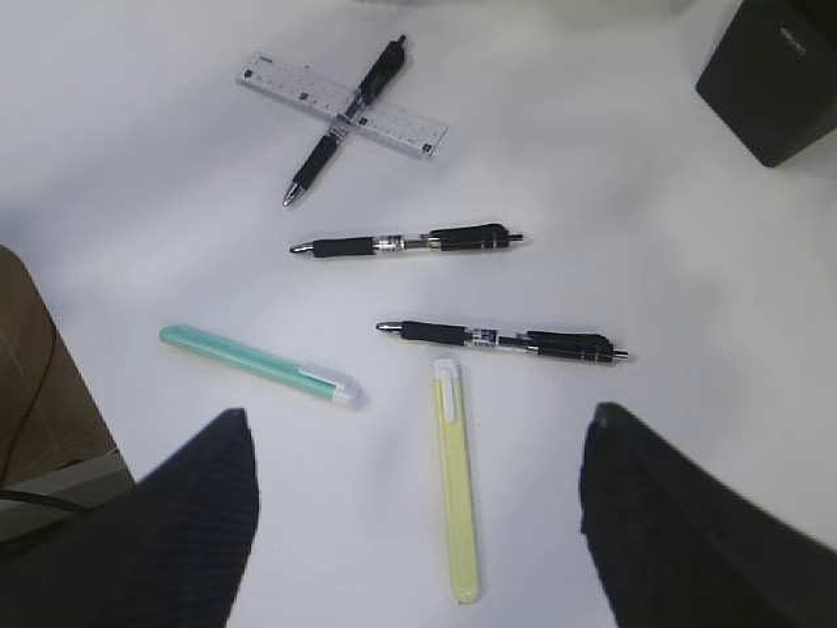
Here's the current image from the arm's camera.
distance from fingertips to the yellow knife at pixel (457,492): 24.8 centimeters
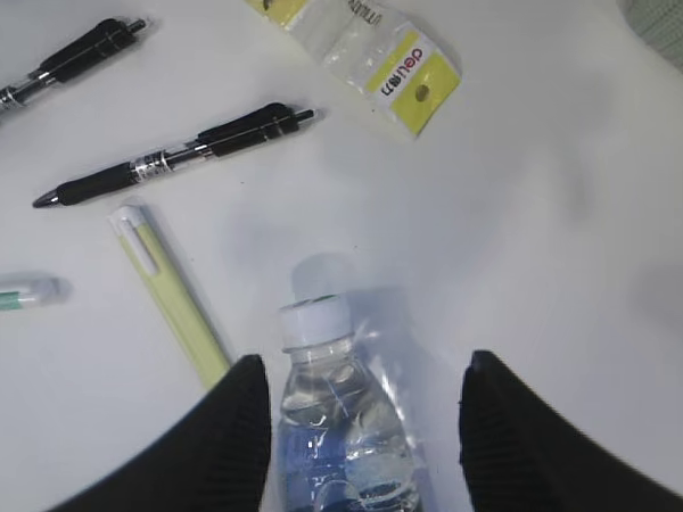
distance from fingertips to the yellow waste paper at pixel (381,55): 17.8 centimeters
